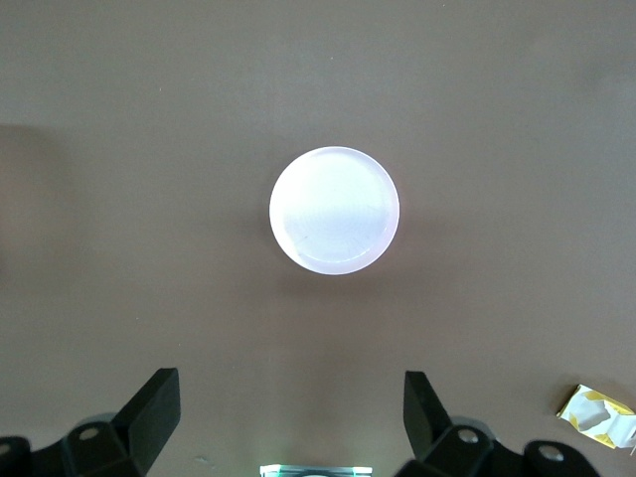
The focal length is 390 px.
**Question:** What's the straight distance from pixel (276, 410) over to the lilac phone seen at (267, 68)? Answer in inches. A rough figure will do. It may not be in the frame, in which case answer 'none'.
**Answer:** none

**Question:** How far is it from pixel (412, 380) over to the crumpled yellow-and-white scrap seen at (596, 414)? Answer in inches. A rough figure will do. It may not be in the frame, in which case answer 'none'.
**Answer:** 26 inches

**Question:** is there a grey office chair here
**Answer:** no

